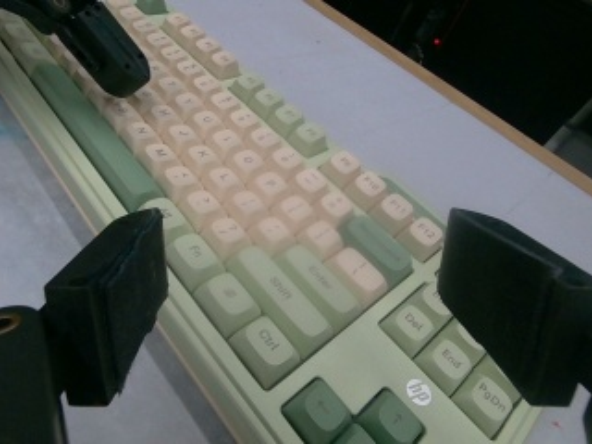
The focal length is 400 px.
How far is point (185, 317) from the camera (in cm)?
15.3
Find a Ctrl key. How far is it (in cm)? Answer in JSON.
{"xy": [259, 343], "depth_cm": 14.5}
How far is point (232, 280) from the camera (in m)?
0.160
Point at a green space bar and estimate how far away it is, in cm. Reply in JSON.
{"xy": [126, 176], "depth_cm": 18.3}
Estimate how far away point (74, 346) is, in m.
0.066
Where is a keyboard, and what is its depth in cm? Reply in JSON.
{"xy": [330, 356], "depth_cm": 15.5}
